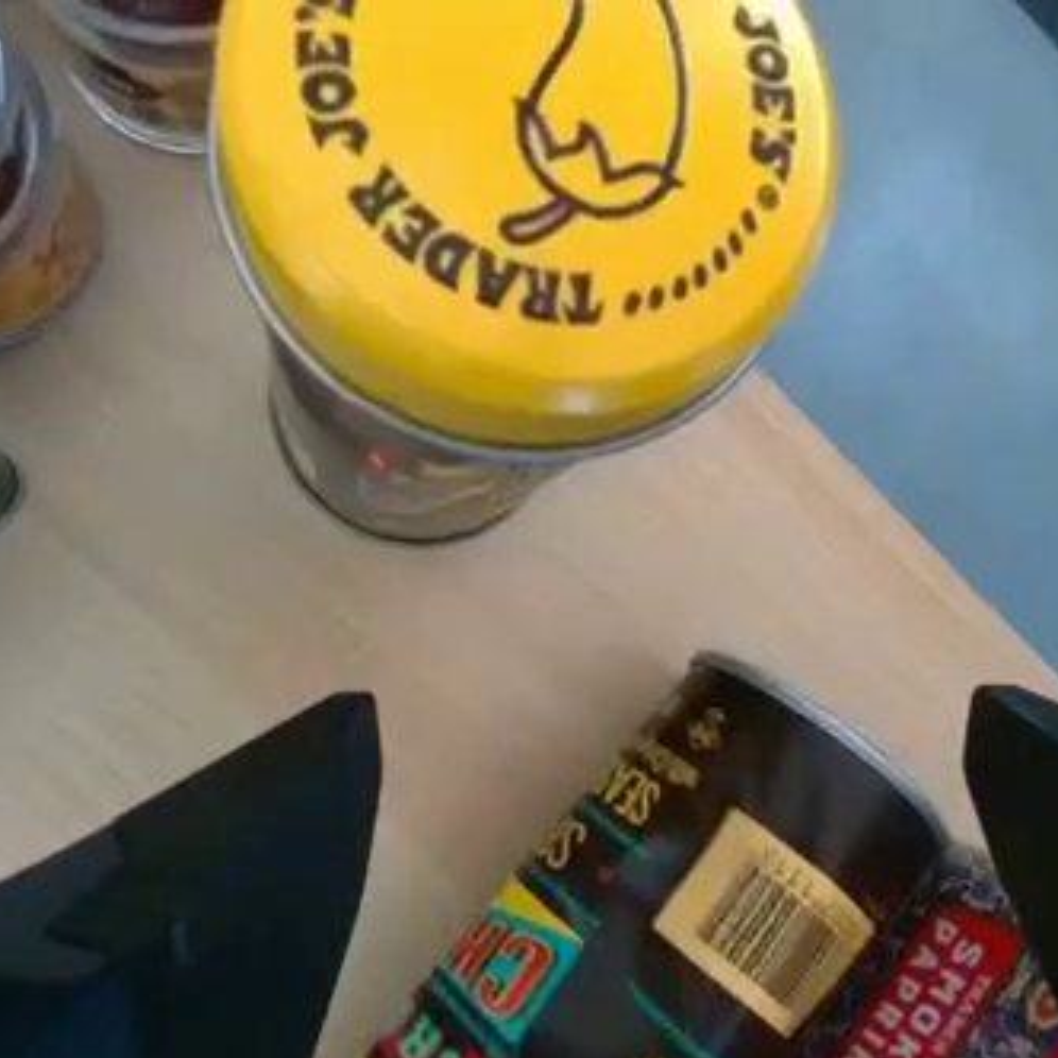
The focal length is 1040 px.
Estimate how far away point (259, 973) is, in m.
0.078
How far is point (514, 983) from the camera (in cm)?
14.9
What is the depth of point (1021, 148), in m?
1.251
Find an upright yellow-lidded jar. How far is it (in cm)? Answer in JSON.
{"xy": [517, 221], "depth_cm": 7.4}
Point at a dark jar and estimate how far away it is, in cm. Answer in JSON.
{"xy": [760, 925], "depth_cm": 14.5}
